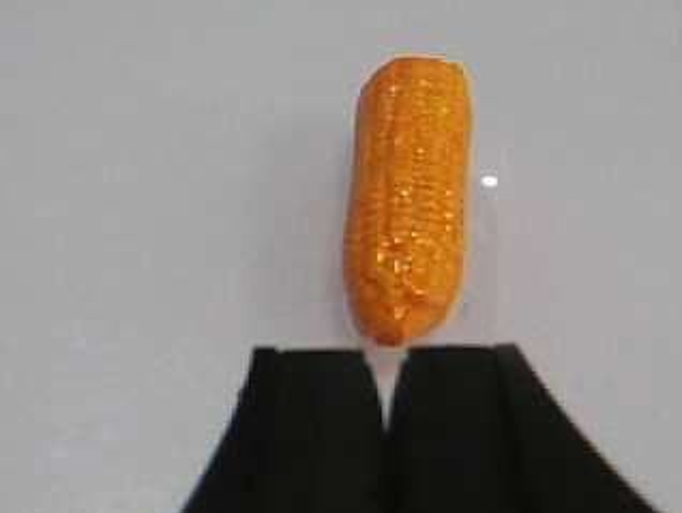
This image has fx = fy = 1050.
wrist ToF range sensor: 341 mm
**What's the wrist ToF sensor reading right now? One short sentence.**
The wrist ToF range sensor reads 341 mm.

**In this image, which is closer: the corn located at x=410, y=194 or the spot at pixel x=290, y=207?**
the corn located at x=410, y=194

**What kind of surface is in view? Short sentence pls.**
It's a plain, pale grey-white, slightly shiny surface.

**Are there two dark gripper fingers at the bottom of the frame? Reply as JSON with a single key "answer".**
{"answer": "yes"}

**what is distance between the spot at pixel x=290, y=207 and the spot at pixel x=395, y=350**
about 82 mm

**Please give distance of the spot at pixel x=582, y=200 from the corn located at x=410, y=194.**
about 98 mm

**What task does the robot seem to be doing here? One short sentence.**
It seems to be approaching the corn cob, probably to pick it up.

